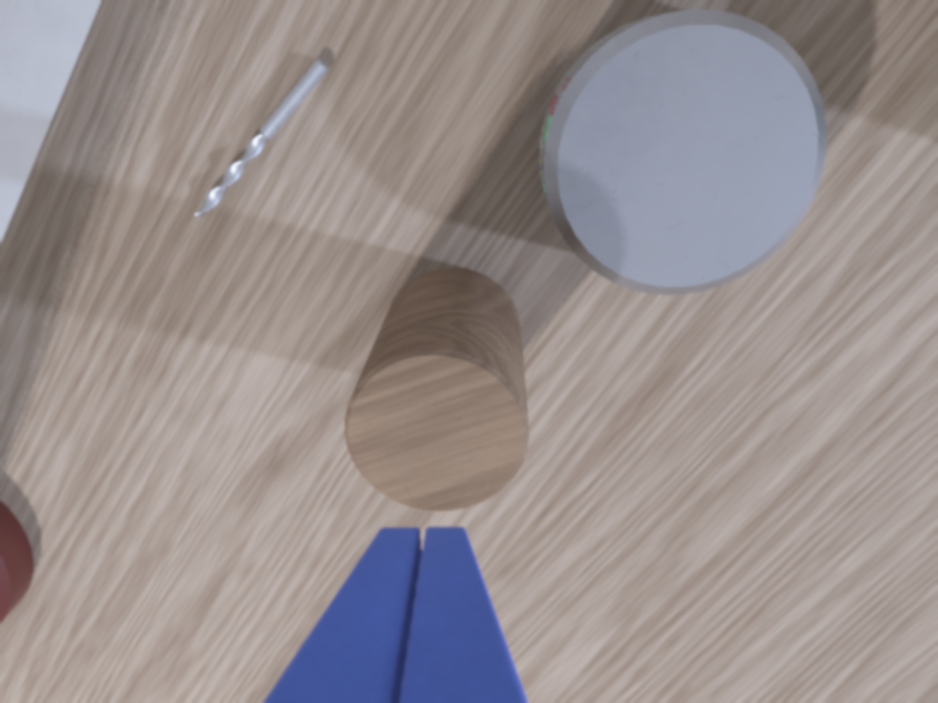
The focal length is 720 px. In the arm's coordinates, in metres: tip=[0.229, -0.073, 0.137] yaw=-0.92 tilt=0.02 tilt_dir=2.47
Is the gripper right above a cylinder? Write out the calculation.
Cylinder: pixel (443, 394)
Going straight down, the gripper lands at: (471, 239)
Error right in the picture ~ -0.005 m
Error up in the picture ~ -0.023 m
Picture right, in the arm's axes = (cos(yaw), sin(yaw)) = (cos(-0.92), sin(-0.92)) = (0.606, -0.796)
Picture up, in the arm's axes = (-sin(yaw), cos(yaw)) = (0.796, 0.606)
Move = error right * picture right + error up * picture up = -0.005 * (0.606, -0.796) + (-0.023) * (0.796, 0.606) = (-0.021, -0.010) m
Goal = tip + move = (0.229, -0.073) + (-0.021, -0.010) = (0.208, -0.083) m
Distance to move = sqrt((-0.021)**2 + (-0.010)**2) = 0.023 m
Lined up (within 0.02 m)? 0.023 >= 0.02, so no
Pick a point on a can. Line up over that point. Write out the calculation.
Can: pixel (682, 150)
Going straight down, the gripper lands at: (471, 239)
Error right in the picture ~ 0.066 m
Error up in the picture ~ 0.034 m
Picture right, in the arm's axes = (cos(yaw), sin(yaw)) = (cos(-0.92), sin(-0.92)) = (0.606, -0.796)
Picture up, in the arm's axes = (-sin(yaw), cos(yaw)) = (0.796, 0.606)
Move = error right * picture right + error up * picture up = 0.066 * (0.606, -0.796) + 0.034 * (0.796, 0.606) = (0.067, -0.032) m
Goal = tip + move = (0.229, -0.073) + (0.067, -0.032) = (0.296, -0.105) m
Distance to move = sqrt(0.067**2 + (-0.032)**2) = 0.074 m
Already lined up (within 0.02 m)? 0.074 >= 0.02, so no
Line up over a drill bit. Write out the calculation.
Drill bit: pixel (267, 132)
Going straight down, the gripper lands at: (471, 239)
Error right in the picture ~ -0.068 m
Error up in the picture ~ 0.041 m
Picture right, in the arm's axes = (cos(yaw), sin(yaw)) = (cos(-0.92), sin(-0.92)) = (0.606, -0.796)
Picture up, in the arm's axes = (-sin(yaw), cos(yaw)) = (0.796, 0.606)
Move = error right * picture right + error up * picture up = -0.068 * (0.606, -0.796) + 0.041 * (0.796, 0.606) = (-0.009, 0.079) m
Goal = tip + move = (0.229, -0.073) + (-0.009, 0.079) = (0.220, 0.006) m
Distance to move = sqrt((-0.009)**2 + 0.079**2) = 0.080 m
Already lined up (within 0.02 m)? 0.080 >= 0.02, so no
